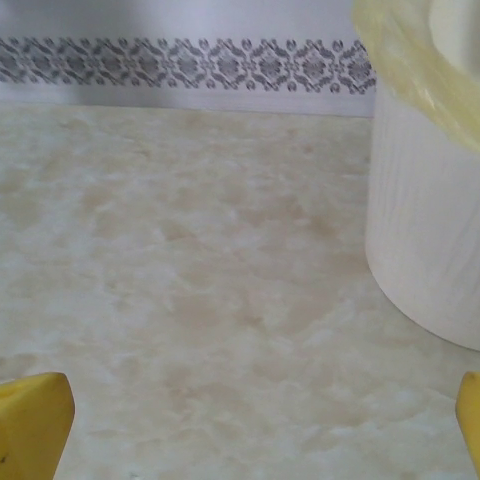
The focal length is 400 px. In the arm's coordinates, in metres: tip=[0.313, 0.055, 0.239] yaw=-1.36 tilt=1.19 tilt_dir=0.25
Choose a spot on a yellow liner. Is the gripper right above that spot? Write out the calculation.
Yellow liner: at (413, 70)
Going straight down, the gripper lands: below the picture
Offset right in the picture ≈ 0.067 m
Offset up in the picture ≈ 0.134 m
Picture right, in the arm's axes = (cos(yaw), sin(yaw)) = (cos(-1.36), sin(-1.36)) = (0.209, -0.978)
Picture up, in the arm's axes = (-sin(yaw), cos(yaw)) = (0.978, 0.209)
Move = offset right * picture right + offset up * picture up = 0.067 * (0.209, -0.978) + 0.134 * (0.978, 0.209) = (0.145, -0.038) m
Goal = tip + move = (0.313, 0.055) + (0.145, -0.038) = (0.458, 0.017) m
Length of the move = sqrt(0.145^2 + (-0.038)^2) = 0.150 m
Lined up (within 0.02 m)? 0.150 >= 0.02, so no
